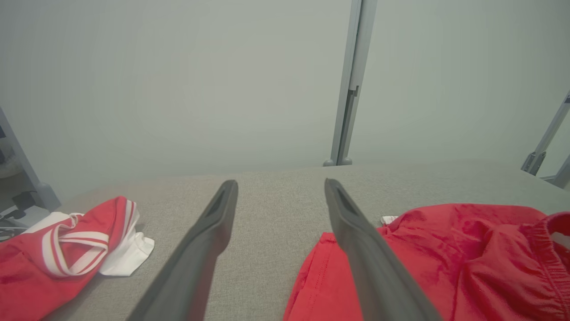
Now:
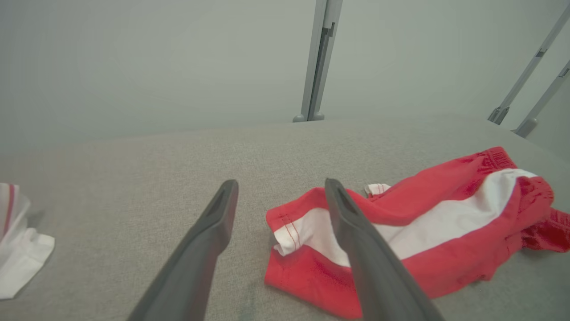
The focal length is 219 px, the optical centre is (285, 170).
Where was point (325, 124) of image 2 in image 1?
[352, 168]
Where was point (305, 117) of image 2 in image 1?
[334, 162]
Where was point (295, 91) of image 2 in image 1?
[325, 140]
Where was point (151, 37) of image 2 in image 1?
[215, 101]
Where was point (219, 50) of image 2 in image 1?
[265, 109]
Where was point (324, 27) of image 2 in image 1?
[349, 89]
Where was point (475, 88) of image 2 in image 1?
[504, 135]
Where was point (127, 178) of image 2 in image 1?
[199, 204]
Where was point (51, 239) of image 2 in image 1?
[152, 240]
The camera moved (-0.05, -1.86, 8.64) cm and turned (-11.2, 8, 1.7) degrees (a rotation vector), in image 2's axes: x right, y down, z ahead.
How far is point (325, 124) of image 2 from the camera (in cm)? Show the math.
Match in image 1: (352, 168)
Lens distortion: small
Without the rotation = (352, 168) rotated by (11.2, -8, -1.7) degrees = (320, 124)
Shift in x = 320 - 325 = -5 px, too small to triangulate
Depth by eye: about 42.5 cm
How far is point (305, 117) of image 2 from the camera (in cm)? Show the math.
Match in image 1: (334, 162)
Lens distortion: small
Without the rotation = (334, 162) rotated by (11.2, -8, -1.7) degrees = (303, 118)
Shift in x = 303 - 305 = -2 px, too small to triangulate
Depth by eye: about 75.4 cm
